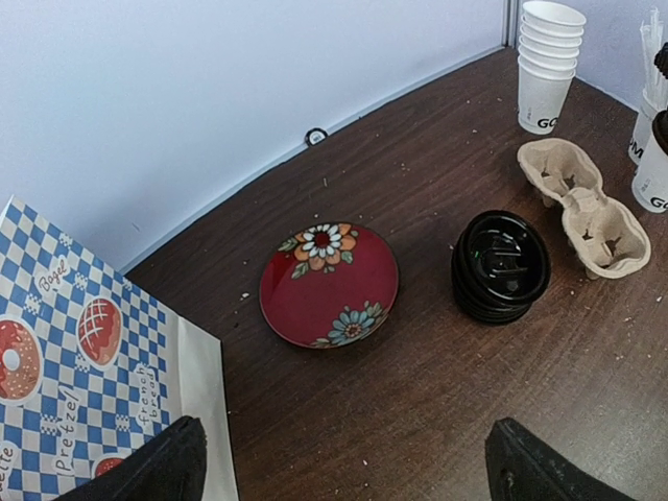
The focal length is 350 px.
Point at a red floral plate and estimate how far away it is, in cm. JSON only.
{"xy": [330, 281], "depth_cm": 39.4}
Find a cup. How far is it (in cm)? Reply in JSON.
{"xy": [544, 88], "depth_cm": 39.4}
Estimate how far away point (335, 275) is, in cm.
39.7
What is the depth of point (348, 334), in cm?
35.0
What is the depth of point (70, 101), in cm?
31.3
